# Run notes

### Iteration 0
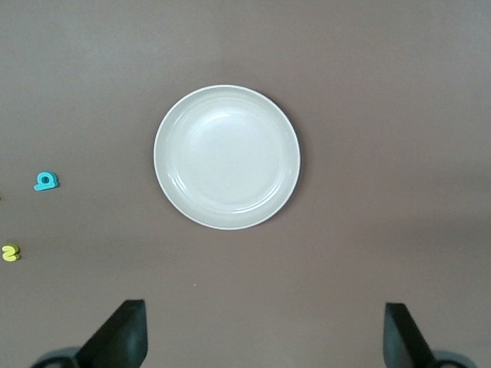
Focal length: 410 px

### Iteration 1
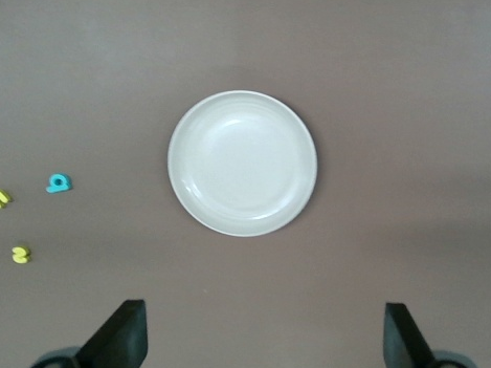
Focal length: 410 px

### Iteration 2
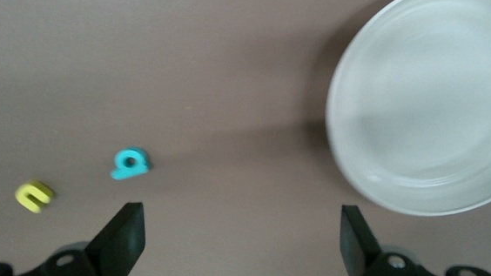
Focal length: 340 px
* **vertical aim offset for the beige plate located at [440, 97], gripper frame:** up by 1.5 inches
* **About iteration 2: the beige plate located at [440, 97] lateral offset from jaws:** right by 6.2 inches
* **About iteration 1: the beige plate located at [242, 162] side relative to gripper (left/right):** left
